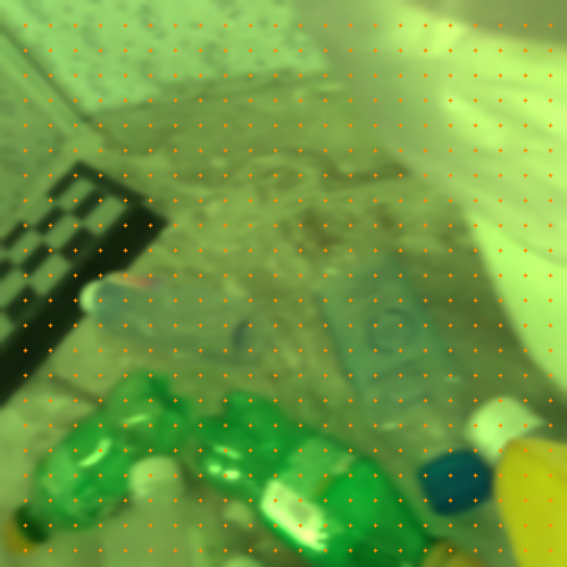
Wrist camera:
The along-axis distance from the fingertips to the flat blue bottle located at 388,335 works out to 0.17 meters.
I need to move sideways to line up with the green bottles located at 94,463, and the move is 0.09 meters to the left.
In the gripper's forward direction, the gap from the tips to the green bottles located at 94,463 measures 0.19 meters.
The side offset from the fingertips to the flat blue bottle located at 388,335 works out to 0.08 meters to the right.
